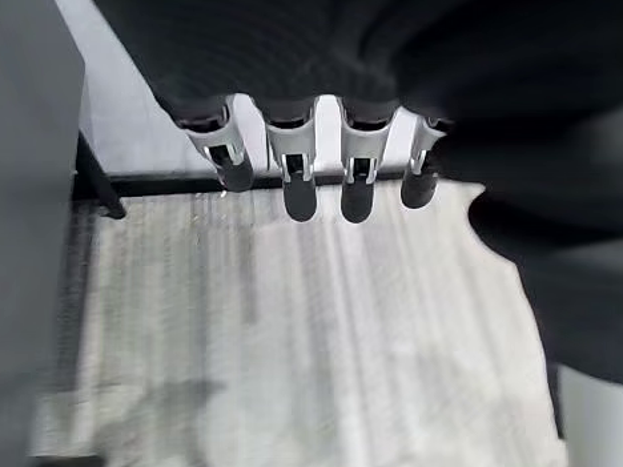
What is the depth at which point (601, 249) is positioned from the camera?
0.195 feet

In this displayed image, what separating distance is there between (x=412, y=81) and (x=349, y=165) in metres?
0.101

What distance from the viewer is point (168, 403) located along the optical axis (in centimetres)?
58.2

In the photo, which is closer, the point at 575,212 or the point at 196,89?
the point at 575,212

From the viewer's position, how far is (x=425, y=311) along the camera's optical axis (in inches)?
26.68

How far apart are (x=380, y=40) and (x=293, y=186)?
0.381 feet

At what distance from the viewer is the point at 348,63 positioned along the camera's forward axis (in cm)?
7.9

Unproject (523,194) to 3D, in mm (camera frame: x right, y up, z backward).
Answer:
(34, 6, -65)

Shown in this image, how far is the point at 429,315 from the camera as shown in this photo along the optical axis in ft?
2.213

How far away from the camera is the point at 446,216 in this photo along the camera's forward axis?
76.6 cm

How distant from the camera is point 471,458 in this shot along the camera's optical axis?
575mm

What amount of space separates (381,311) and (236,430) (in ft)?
0.929

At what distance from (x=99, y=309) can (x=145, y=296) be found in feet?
0.219

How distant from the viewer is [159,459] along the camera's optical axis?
54.3 cm

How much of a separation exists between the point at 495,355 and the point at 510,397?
66mm

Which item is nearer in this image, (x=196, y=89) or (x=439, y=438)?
(x=196, y=89)

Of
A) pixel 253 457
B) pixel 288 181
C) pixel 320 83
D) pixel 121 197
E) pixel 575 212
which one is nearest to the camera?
pixel 575 212

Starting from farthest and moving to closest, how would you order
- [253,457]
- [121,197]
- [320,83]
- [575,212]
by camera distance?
[121,197], [253,457], [320,83], [575,212]

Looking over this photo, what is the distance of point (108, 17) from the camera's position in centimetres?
8.1

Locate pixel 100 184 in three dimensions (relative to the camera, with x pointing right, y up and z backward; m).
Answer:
(-0.346, 0.079, -0.731)

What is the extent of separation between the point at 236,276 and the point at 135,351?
182 millimetres

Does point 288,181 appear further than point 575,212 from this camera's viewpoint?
Yes

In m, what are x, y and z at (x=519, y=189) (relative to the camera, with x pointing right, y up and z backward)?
(0.033, 0.007, -0.065)
